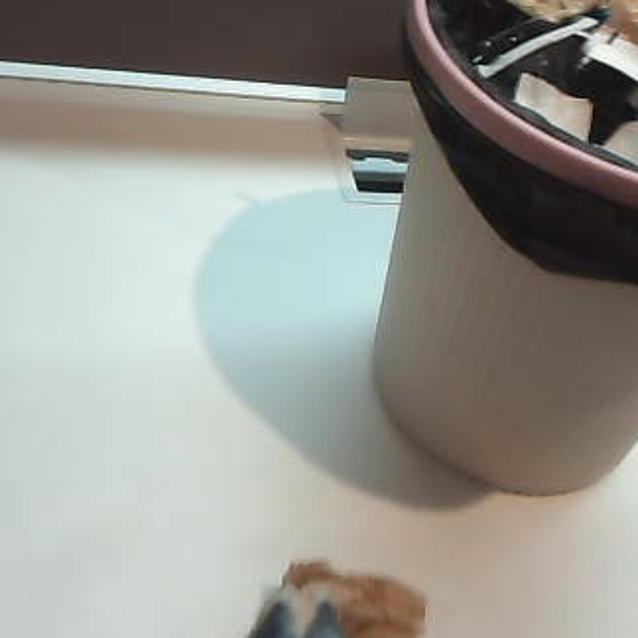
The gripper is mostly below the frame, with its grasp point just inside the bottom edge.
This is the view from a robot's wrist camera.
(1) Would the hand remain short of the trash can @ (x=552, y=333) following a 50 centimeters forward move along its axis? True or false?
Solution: false
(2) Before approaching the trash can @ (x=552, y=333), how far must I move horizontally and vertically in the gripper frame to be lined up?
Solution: 8.9 centimeters to the right, 16.8 centimeters down
